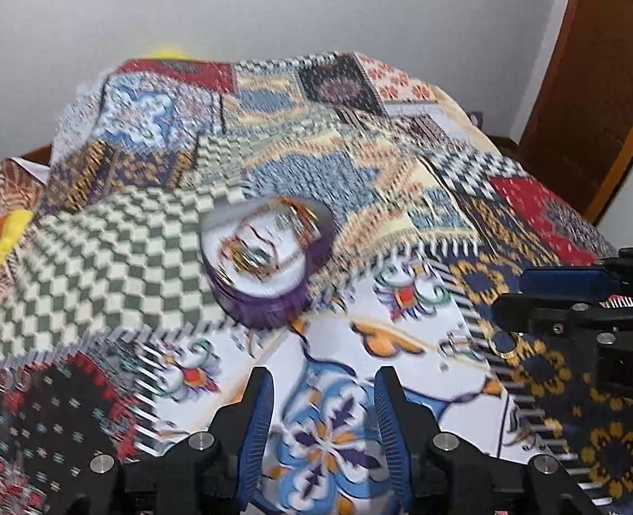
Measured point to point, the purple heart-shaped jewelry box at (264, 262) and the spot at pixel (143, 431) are 132 mm apart.
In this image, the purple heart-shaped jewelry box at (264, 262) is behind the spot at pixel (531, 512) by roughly 180 mm.
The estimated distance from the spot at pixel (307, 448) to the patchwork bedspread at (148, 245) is 205 mm.
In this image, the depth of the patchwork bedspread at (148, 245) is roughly 259 mm.
